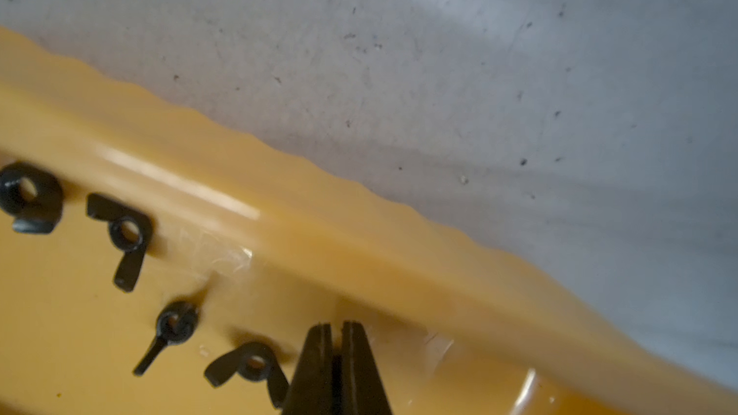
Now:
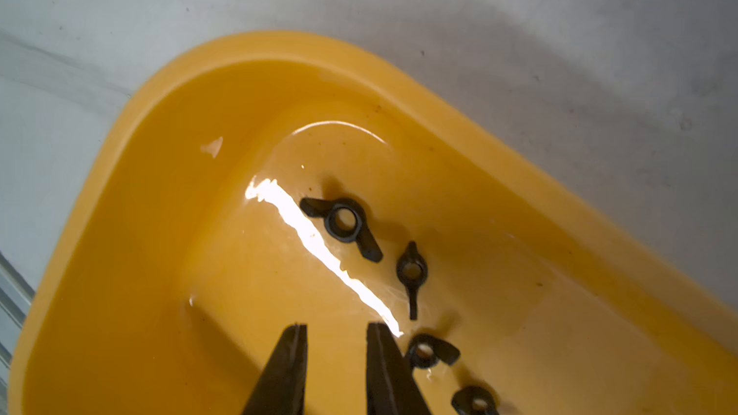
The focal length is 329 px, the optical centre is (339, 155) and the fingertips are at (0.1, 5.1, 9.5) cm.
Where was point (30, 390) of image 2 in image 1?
out of view
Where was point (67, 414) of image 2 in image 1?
out of view
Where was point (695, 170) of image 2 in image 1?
[401, 21]
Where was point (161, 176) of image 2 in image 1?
out of view
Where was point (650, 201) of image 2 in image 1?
[367, 71]
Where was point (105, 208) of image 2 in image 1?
out of view
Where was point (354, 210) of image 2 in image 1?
[29, 175]
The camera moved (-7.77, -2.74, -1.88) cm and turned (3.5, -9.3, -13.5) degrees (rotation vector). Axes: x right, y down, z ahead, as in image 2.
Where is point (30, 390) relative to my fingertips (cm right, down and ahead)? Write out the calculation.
In image 1: out of view, so can't triangulate
Depth ≈ 9.6 cm
Right of the camera ≈ -9.0 cm
Down from the camera ≈ 6.4 cm
From the fingertips = (right, down, depth) - fingertips = (-9.0, 6.4, 9.6) - (0.1, 5.1, 9.5) = (-9.1, 1.3, 0.1) cm
Between the fingers? no
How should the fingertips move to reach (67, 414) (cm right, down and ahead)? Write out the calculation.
In image 1: out of view, so can't triangulate
Depth ≈ 10.5 cm
Right of the camera ≈ -8.7 cm
Down from the camera ≈ 7.7 cm
From the fingertips = (right, down, depth) - fingertips = (-8.7, 7.7, 10.5) - (0.1, 5.1, 9.5) = (-8.8, 2.6, 1.0) cm
Between the fingers? no
